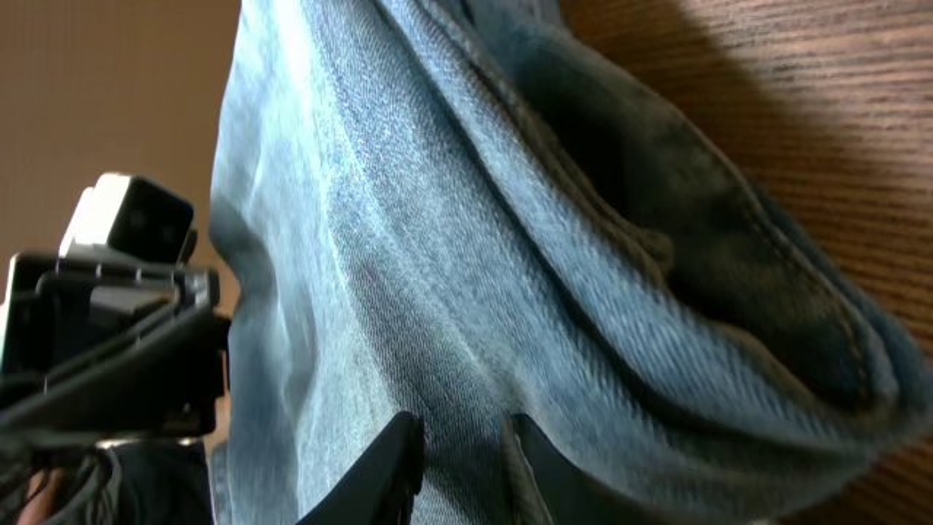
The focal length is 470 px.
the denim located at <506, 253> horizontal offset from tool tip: right: 0.9 cm
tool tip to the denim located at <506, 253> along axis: 1.6 cm
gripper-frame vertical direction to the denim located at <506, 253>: up
